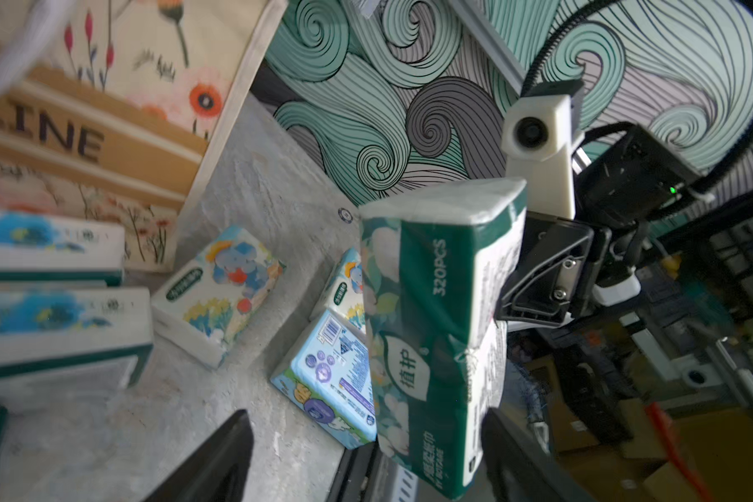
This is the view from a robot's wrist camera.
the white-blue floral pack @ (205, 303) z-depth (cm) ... 30
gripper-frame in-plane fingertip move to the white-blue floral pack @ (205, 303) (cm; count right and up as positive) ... [-17, -9]
